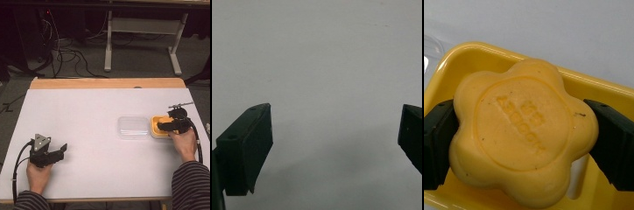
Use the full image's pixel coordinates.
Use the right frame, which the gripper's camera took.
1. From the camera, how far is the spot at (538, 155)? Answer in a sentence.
The camera is separated from the spot at (538, 155) by 6.6 centimeters.
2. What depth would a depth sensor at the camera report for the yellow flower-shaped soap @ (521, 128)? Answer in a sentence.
The yellow flower-shaped soap @ (521, 128) lies at roughly 6.7 centimeters from the camera.
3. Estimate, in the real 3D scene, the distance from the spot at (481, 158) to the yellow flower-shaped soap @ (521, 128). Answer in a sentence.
Measured in 3D, the distance from the spot at (481, 158) to the yellow flower-shaped soap @ (521, 128) is 1.7 centimeters.
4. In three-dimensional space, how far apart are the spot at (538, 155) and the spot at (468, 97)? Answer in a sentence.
From the spot at (538, 155) to the spot at (468, 97) it is 3.3 centimeters.
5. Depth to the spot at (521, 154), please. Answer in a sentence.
As far as I can tell, the spot at (521, 154) is 6.5 centimeters from the camera.
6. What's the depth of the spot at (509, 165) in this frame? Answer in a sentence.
Seen from the camera, the spot at (509, 165) lies at a depth of 6.4 centimeters.
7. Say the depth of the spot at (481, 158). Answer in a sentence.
The z-distance from the camera to the spot at (481, 158) is 6.3 centimeters.
